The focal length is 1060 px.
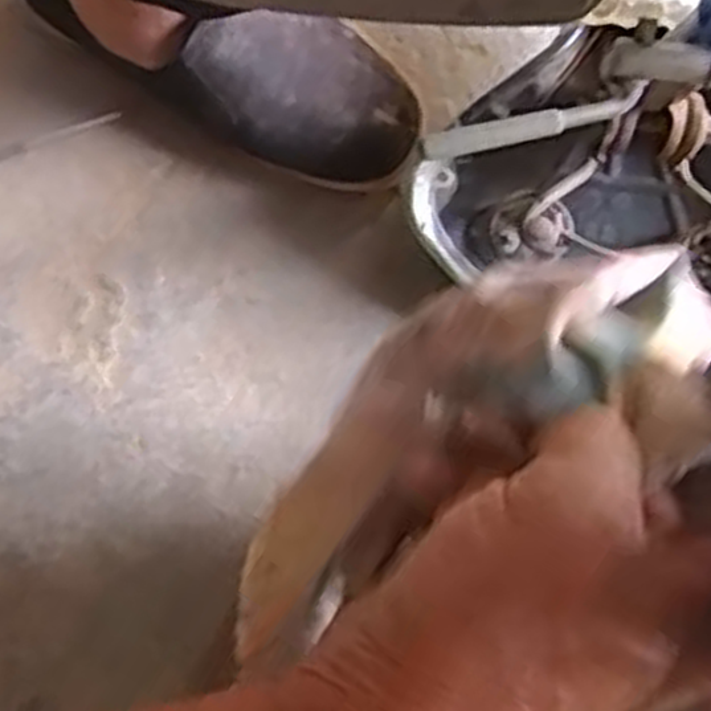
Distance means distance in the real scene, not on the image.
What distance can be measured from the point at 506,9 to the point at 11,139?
0.442m

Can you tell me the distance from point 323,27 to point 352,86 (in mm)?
39

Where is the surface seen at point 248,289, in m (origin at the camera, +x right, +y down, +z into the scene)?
(-0.060, -0.037, 0.589)

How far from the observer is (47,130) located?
0.601 meters

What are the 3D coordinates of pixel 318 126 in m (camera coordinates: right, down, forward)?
(-0.020, -0.125, 0.571)

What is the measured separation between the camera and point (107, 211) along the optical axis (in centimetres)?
59.4

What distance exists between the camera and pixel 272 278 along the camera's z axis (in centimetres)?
59.1

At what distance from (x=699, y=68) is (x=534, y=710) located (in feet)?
0.869

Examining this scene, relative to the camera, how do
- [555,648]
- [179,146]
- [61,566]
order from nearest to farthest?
[555,648] < [61,566] < [179,146]

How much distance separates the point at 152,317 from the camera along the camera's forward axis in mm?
582

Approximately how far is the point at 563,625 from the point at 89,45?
1.564 ft

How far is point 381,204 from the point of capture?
0.604 m

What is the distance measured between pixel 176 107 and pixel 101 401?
0.171 metres

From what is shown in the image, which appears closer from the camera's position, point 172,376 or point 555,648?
point 555,648

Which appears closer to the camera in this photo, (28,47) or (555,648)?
(555,648)

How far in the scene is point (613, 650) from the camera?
0.229 metres

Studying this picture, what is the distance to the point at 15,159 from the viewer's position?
59.6 centimetres

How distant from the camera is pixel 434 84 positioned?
2.083 feet

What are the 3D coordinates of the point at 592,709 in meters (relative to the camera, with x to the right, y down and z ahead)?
(0.048, 0.073, 0.228)

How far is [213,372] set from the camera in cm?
57.5

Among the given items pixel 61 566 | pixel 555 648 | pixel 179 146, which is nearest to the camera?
pixel 555 648

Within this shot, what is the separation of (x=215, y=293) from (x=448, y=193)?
0.458 ft
